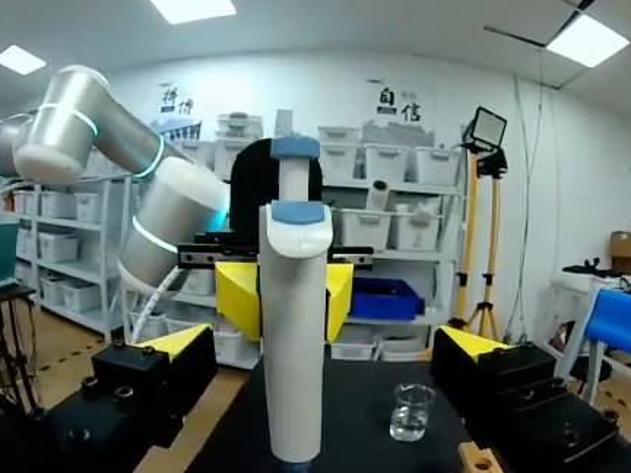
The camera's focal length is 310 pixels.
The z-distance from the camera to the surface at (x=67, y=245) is two hundred thirty-two centimetres.
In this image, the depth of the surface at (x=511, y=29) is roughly one hundred fifty-six centimetres.
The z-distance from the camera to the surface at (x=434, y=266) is two hundred thirty centimetres.
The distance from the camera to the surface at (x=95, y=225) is one hundred ninety-seven centimetres.
